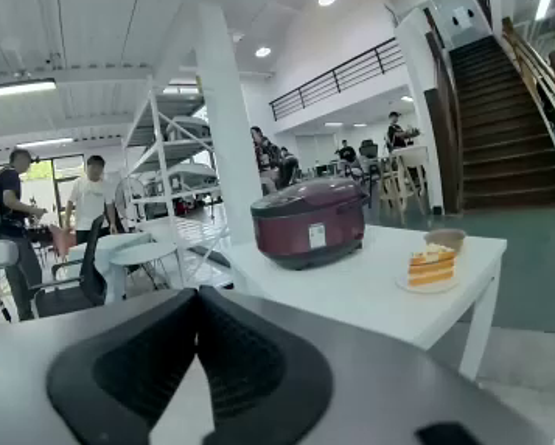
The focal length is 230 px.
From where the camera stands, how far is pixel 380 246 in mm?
821

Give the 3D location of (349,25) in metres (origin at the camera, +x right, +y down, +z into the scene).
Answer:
(2.587, -5.654, 5.778)

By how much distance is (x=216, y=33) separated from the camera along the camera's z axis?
154.3 centimetres

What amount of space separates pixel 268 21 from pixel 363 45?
3.138 metres

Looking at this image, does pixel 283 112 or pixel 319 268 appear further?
pixel 283 112

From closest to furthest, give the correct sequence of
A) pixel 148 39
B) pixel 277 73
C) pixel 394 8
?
pixel 148 39, pixel 394 8, pixel 277 73

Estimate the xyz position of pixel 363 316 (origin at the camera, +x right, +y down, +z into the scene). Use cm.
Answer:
(17.5, 18.8, 48.4)

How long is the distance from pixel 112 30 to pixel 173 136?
1.490m

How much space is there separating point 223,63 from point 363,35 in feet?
21.376

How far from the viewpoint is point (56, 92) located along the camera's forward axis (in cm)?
216.7

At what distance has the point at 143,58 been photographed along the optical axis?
89.32 inches

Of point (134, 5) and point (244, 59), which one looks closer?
point (134, 5)

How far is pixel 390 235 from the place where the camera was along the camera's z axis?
900 mm

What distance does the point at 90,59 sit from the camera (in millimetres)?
1814

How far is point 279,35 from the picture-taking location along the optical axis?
7017mm

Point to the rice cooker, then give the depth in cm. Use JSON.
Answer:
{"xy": [310, 221], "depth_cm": 65.9}

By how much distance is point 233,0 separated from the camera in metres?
4.604

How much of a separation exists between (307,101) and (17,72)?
7.903m
